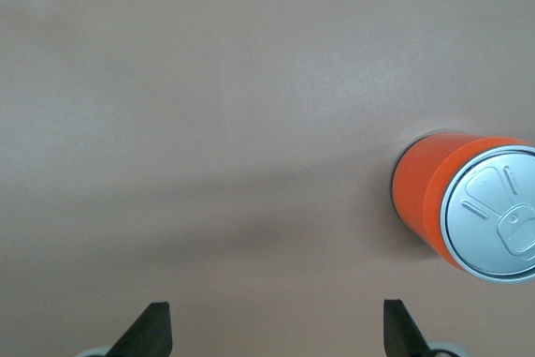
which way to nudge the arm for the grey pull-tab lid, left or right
For the grey pull-tab lid, it's right.
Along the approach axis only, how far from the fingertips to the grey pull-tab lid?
25.3 cm from the fingertips.
